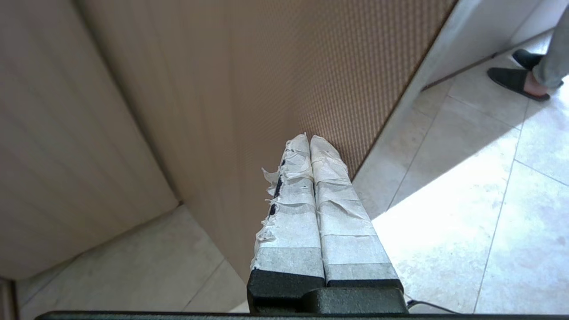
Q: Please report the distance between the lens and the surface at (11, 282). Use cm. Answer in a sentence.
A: It's about 74.8 cm away.
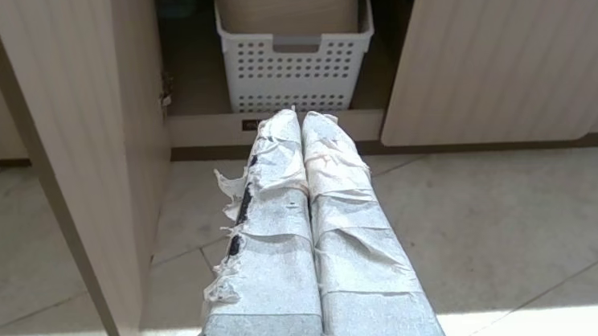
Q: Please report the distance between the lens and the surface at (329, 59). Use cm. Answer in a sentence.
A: It's about 89.4 cm away.
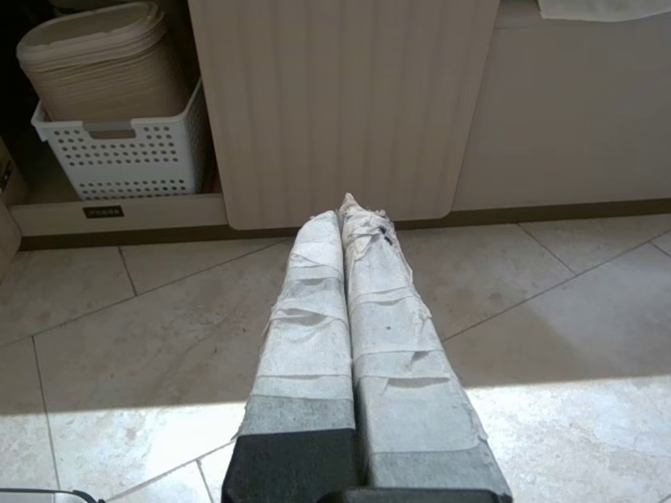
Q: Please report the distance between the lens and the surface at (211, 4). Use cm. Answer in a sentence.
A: It's about 67.0 cm away.
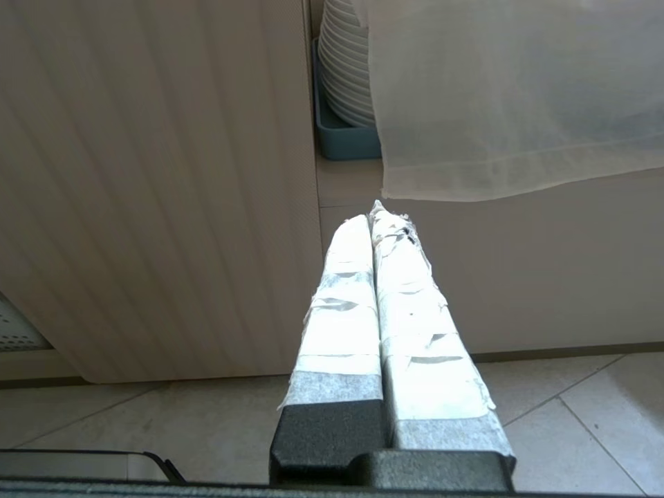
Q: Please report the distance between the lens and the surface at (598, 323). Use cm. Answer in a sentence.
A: It's about 70.2 cm away.
